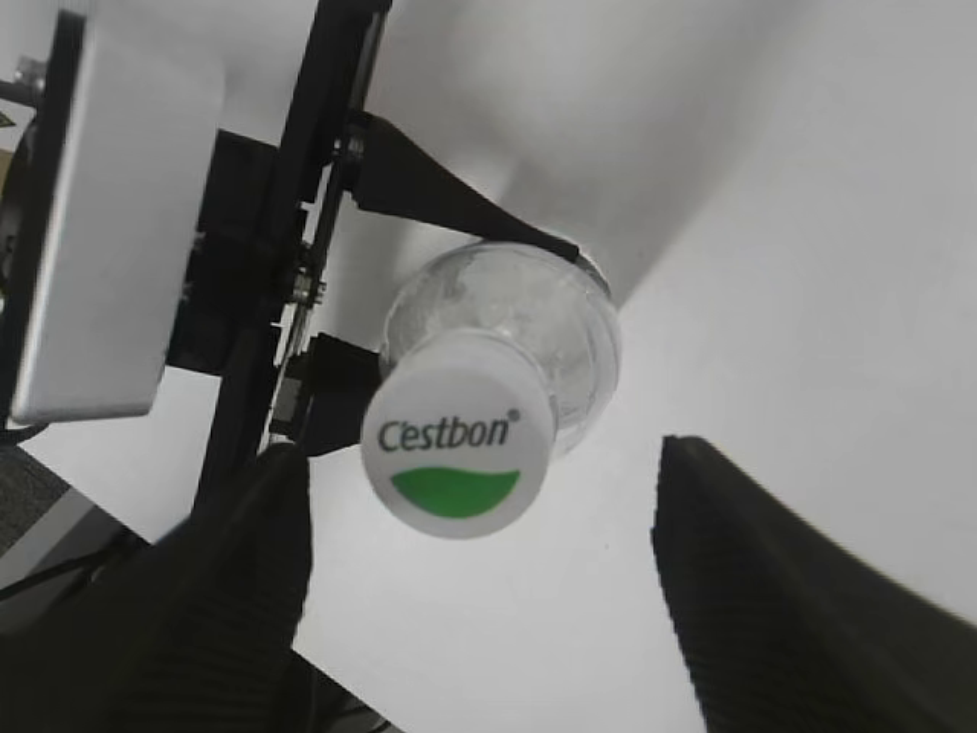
Describe the move, relative to the hand, that would put the fingertips at the cap. (Unit: inches)
left by 0.2 inches; up by 0.4 inches; forward by 0.2 inches

Check the wrist cam and decide if the hand goes up or down to aim at the bottle.
up

How much farther forward along the gripper's axis is the bottle than the fingertips in inches?
0.7 inches

